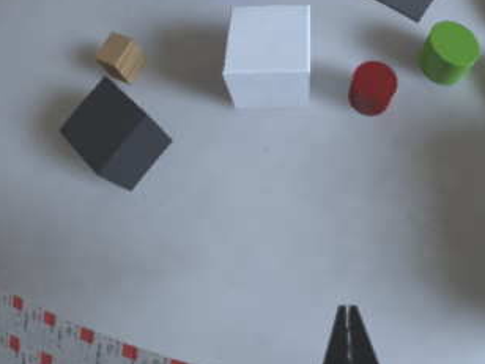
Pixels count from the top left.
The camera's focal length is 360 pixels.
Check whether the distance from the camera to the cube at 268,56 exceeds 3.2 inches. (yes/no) yes
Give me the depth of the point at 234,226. 0.228 meters
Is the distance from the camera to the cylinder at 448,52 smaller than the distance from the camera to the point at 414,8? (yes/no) yes
